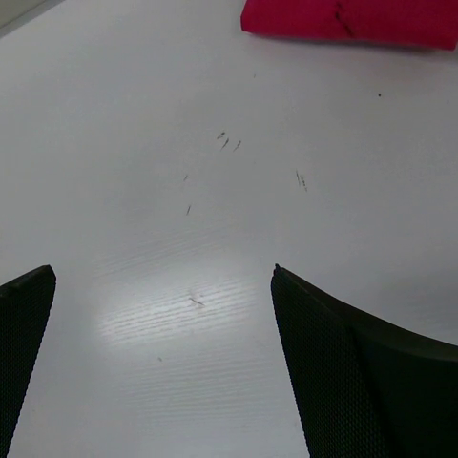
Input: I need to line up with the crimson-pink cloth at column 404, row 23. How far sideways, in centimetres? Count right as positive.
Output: 20
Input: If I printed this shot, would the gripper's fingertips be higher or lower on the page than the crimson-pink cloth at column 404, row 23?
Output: lower
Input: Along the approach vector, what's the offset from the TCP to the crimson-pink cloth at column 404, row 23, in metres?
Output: 0.25
